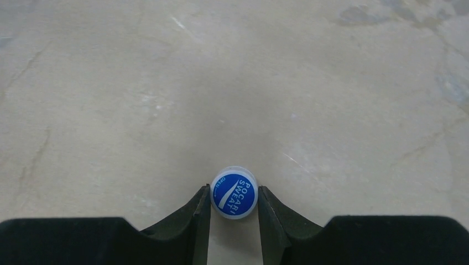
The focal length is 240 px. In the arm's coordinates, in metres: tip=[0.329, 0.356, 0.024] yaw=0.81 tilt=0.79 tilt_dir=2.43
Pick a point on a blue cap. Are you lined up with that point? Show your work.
Blue cap: at (233, 187)
Where the gripper would land if lowered straight down: (234, 194)
Error right in the picture: about 0.000 m
Error up in the picture: about 0.006 m
Picture right, in the arm's axes = (cos(yaw), sin(yaw)) = (cos(0.81), sin(0.81)) = (0.689, 0.724)
Picture up, in the arm's axes = (-sin(yaw), cos(yaw)) = (-0.724, 0.689)
Move = error right * picture right + error up * picture up = 0.000 * (0.689, 0.724) + 0.006 * (-0.724, 0.689) = (-0.004, 0.004) m
Goal = tip + move = (0.329, 0.356) + (-0.004, 0.004) = (0.325, 0.360) m
Length of the move = sqrt((-0.004)^2 + 0.004^2) = 0.006 m
Lined up (within 0.02 m)? 0.006 < 0.02, so yes
